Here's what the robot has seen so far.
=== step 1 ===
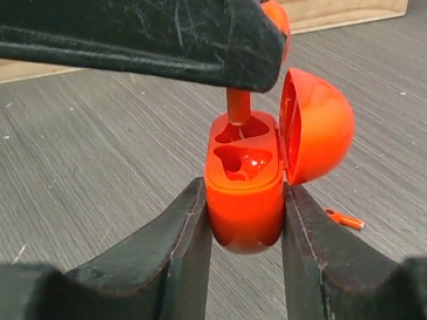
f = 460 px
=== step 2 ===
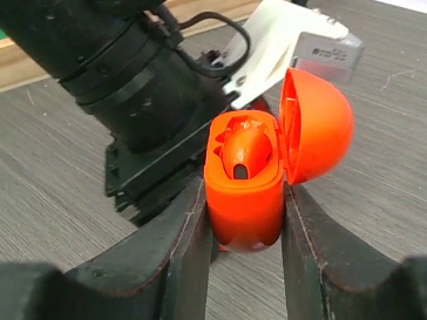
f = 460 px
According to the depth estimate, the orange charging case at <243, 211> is 112 millimetres from the camera.
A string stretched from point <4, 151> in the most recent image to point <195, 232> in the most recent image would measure 382 millimetres.
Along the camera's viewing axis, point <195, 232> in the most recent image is 105 millimetres out.
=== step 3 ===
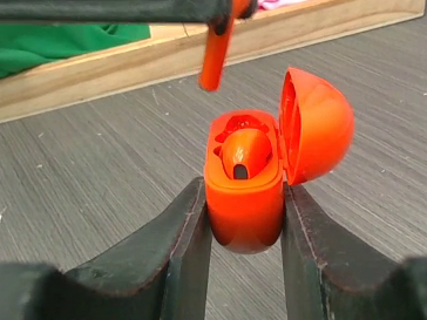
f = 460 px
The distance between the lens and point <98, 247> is 369 millimetres.
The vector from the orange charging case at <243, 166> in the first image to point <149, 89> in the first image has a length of 387 millimetres.
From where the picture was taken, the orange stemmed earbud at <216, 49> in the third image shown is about 112 millimetres away.
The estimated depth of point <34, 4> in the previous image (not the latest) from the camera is 194 millimetres.
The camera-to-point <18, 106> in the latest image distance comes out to 534 millimetres.
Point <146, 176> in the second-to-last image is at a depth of 238 millimetres.
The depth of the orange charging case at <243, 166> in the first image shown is 118 millimetres.
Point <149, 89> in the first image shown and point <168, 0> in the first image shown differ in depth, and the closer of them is point <168, 0> in the first image shown.
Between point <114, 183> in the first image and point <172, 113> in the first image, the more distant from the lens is point <172, 113> in the first image.
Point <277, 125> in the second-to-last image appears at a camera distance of 129 millimetres.
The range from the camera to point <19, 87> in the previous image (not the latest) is 519 millimetres.
